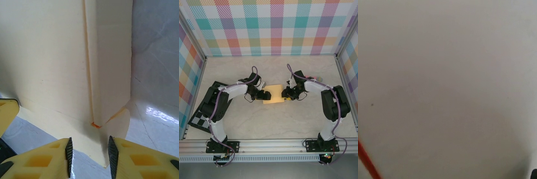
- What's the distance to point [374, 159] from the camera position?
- 9.1 cm
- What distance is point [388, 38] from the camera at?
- 8.4 cm
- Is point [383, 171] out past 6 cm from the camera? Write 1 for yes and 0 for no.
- 1
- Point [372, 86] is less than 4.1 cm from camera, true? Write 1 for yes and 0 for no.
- 0
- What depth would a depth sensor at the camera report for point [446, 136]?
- 10.0 cm
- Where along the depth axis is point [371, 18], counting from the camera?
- 8.1 cm
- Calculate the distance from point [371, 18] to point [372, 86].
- 2.3 cm
